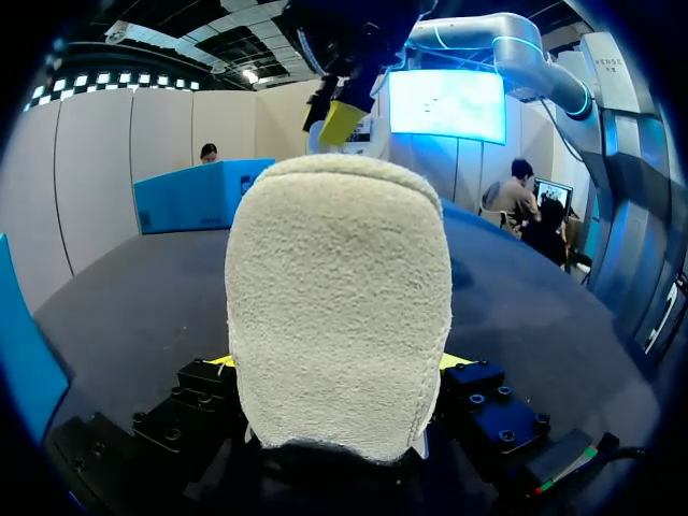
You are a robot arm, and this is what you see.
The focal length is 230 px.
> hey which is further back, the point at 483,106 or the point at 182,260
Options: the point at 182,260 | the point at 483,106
the point at 483,106
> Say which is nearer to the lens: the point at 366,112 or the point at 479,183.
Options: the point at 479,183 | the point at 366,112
the point at 366,112
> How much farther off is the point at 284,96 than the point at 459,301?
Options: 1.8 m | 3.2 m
1.8 m
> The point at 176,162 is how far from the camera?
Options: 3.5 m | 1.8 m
1.8 m
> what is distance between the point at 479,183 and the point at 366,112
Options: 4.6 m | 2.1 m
2.1 m
